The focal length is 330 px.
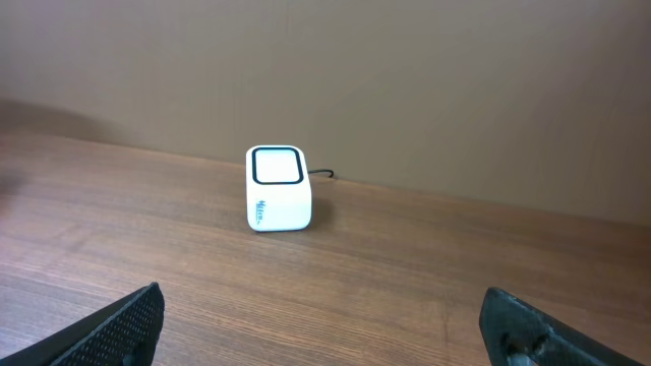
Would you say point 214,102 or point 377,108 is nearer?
point 377,108

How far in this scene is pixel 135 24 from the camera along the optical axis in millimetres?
621

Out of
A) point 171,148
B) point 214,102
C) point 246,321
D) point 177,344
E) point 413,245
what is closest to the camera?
point 177,344

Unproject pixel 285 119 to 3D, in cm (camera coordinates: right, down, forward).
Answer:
(-7.1, -11.9, 63.1)

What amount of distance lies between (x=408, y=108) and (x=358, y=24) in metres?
0.16

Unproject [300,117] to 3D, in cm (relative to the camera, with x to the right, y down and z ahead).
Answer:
(-4.1, -12.1, 62.2)

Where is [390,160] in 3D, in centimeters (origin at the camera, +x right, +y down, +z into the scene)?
(12.6, -4.1, 61.6)

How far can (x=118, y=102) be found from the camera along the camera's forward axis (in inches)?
27.53

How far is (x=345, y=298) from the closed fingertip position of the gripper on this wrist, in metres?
0.28

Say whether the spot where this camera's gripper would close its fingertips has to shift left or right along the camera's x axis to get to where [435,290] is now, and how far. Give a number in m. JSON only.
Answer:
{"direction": "right", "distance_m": 0.131}

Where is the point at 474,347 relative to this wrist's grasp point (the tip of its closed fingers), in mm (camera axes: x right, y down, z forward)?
(144, 122, 215)

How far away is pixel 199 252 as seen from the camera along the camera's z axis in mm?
410

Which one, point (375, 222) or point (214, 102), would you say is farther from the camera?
point (214, 102)

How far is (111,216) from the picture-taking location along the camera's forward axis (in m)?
0.47

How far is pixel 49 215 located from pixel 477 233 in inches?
24.58

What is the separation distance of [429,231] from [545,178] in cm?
24.8

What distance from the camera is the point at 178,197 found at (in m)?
0.54

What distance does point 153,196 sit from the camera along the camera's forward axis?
1.749 feet

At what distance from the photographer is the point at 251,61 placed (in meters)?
0.60

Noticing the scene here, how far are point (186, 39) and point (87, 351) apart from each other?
655 millimetres

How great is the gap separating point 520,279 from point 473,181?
0.23 m

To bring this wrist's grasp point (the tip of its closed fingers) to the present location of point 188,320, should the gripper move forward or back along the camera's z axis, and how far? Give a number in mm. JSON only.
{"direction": "forward", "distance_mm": 220}

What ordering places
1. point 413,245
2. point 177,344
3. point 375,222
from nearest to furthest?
1. point 177,344
2. point 413,245
3. point 375,222

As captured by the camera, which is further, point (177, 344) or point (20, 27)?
point (20, 27)

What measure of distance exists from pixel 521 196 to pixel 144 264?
0.60m

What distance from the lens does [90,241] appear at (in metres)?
0.42

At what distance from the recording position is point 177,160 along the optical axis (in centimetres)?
68.1
